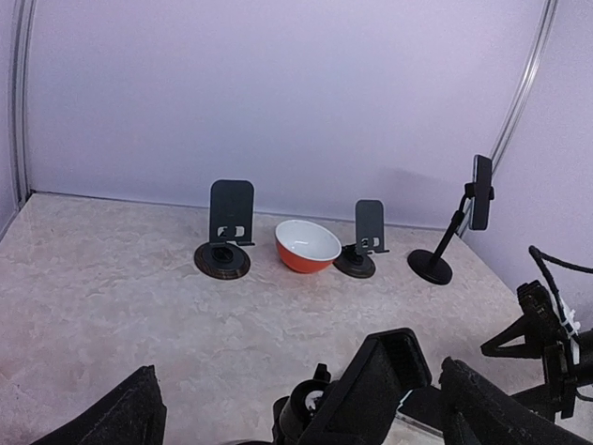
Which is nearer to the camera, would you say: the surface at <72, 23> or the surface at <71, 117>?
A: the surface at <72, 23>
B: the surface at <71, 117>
A: the surface at <72, 23>
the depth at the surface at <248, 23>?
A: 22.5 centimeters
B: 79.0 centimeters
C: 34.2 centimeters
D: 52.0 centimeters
D: 52.0 centimeters
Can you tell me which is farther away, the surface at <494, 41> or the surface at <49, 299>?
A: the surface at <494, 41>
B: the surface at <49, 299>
A: the surface at <494, 41>
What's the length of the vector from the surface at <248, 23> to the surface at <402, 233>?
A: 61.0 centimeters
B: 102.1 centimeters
A: 61.0 centimeters
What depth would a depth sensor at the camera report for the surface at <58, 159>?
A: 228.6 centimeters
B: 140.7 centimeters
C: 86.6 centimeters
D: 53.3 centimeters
D: 53.3 centimeters
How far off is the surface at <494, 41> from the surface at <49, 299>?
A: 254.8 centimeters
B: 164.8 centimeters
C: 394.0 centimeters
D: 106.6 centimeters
D: 106.6 centimeters
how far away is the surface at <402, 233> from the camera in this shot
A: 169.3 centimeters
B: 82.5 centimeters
B: 82.5 centimeters
